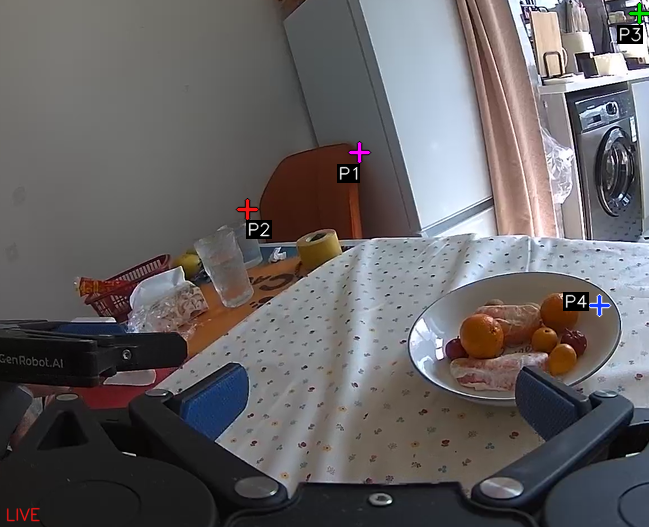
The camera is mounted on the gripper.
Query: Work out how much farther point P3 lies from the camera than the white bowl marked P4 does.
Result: approximately 1.35 m
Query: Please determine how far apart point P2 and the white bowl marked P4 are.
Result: approximately 1.37 m
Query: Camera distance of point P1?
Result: approximately 1.35 m
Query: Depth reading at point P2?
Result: approximately 1.57 m
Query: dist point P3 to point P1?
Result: approximately 2.21 m
